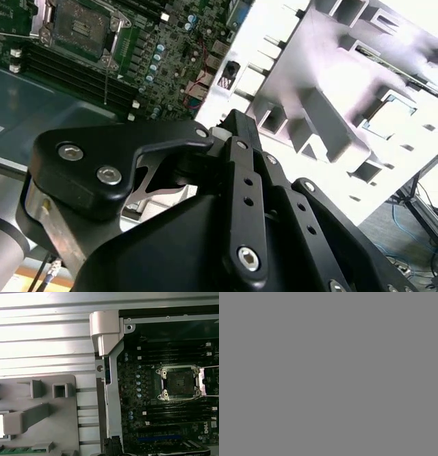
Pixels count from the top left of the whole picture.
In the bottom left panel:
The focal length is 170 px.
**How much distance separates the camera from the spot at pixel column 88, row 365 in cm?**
37.8 centimeters.

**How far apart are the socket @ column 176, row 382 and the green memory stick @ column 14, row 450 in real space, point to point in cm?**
37.7 centimeters.

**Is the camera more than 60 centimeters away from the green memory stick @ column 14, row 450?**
Nope.

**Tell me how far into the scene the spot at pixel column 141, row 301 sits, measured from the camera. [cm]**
39.4 centimeters.

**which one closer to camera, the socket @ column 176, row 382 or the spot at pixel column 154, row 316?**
The spot at pixel column 154, row 316.

